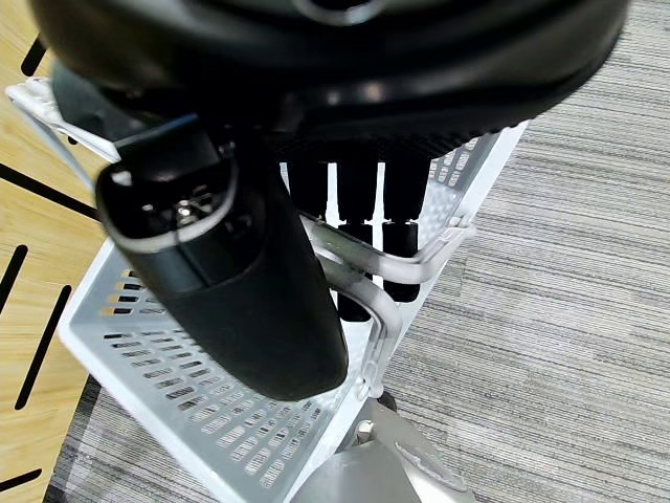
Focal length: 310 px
Say the depth of the spot at pixel (294, 389). -> From the lens, the spot at pixel (294, 389) is about 8.7 centimeters away.
What's farther from the viewpoint: the spot at pixel (188, 484) or the spot at pixel (475, 86)? -> Checking the spot at pixel (188, 484) against the spot at pixel (475, 86), the farther from the camera turns out to be the spot at pixel (188, 484).
I need to know which is nearer the camera, the spot at pixel (565, 146) or the spot at pixel (264, 416). -> For the spot at pixel (565, 146) versus the spot at pixel (264, 416), closer to the camera is the spot at pixel (264, 416).
I'd like the distance from the camera to the spot at pixel (49, 275). -> The picture puts the spot at pixel (49, 275) at a depth of 46.5 centimeters.
i need the depth for the spot at pixel (42, 308) -> The scene depth at the spot at pixel (42, 308) is 46.4 centimeters.
Estimate the distance that separates the spot at pixel (565, 146) and the spot at pixel (42, 308). -> The direct distance between the spot at pixel (565, 146) and the spot at pixel (42, 308) works out to 96.3 centimeters.
